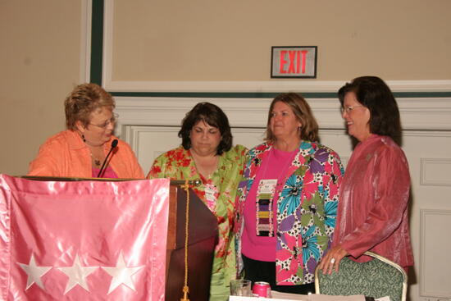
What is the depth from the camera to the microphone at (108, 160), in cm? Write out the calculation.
Opposite edges: (117, 139), (99, 177)
Real size across the view ≈ 18.6 cm
Apparent size = sqrt((117 - 99)^2 + (177 - 139)^2) = 42 px
Focal length ≈ 470 px
Depth = focal length * real size / apparent size = 470 * 18.6 / 42 = 208.1 cm
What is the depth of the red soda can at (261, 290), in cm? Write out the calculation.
Opposite edges: (252, 289), (271, 289)
Real size across the view ≈ 6.0 cm
Apparent size = 271 - 252 = 19 px
Depth = focal length * real size / apparent size = 470 * 6.0 / 19 = 148.4 cm
